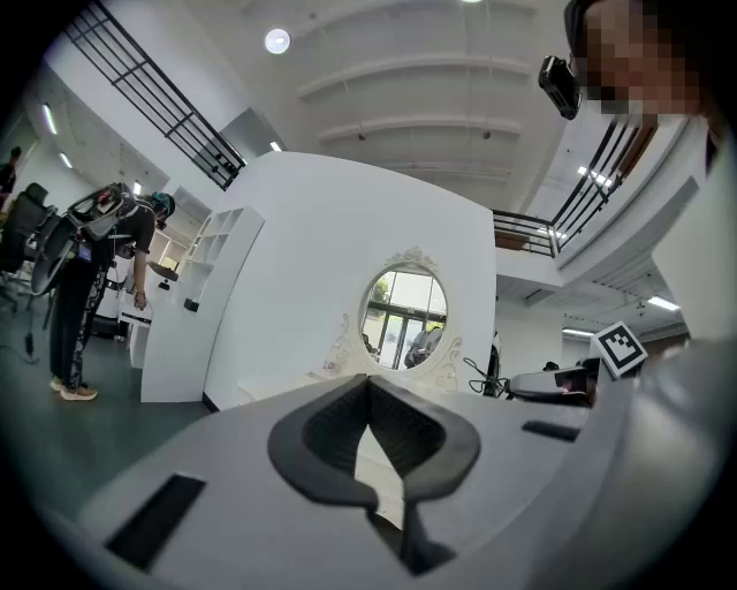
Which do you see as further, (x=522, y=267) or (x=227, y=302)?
(x=522, y=267)

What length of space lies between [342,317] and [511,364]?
10.846 feet

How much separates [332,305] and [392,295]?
371 millimetres

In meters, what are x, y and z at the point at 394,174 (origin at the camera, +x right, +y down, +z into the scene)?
(0.222, -1.010, 1.314)

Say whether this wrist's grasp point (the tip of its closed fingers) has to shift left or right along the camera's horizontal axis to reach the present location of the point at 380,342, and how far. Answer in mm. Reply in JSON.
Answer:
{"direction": "right", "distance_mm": 56}

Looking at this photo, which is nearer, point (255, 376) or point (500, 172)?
point (255, 376)

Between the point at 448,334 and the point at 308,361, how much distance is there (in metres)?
0.804

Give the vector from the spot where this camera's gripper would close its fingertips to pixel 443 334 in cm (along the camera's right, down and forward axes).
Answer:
(36.0, 15.3, 68.6)

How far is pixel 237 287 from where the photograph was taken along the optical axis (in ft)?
4.551

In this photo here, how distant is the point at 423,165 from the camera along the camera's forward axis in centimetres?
387.3

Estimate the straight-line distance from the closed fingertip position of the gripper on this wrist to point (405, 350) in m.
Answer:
0.796

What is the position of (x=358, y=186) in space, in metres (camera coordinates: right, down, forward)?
(-0.085, -0.926, 1.374)

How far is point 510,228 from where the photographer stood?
2964 millimetres

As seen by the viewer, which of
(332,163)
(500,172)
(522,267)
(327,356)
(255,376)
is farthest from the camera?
(500,172)

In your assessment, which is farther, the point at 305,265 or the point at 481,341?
the point at 305,265

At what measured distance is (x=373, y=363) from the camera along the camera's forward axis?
2.733ft

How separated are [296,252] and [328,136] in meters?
4.883

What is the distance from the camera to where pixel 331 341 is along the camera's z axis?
3.211ft

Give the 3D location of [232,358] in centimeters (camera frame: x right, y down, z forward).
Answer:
(-111.1, 54.3, 115.4)

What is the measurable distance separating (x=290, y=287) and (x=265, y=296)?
25.7 centimetres

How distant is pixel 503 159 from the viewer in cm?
291.7

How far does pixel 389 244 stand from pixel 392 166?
450.5 cm

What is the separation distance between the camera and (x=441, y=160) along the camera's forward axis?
3.591 m

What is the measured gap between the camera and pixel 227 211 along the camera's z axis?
1.508 meters

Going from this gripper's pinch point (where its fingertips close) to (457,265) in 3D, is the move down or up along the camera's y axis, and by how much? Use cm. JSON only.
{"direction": "up", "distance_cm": 20.5}

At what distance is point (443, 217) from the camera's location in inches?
41.03

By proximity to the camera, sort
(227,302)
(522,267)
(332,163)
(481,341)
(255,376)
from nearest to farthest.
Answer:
(481,341)
(255,376)
(227,302)
(332,163)
(522,267)
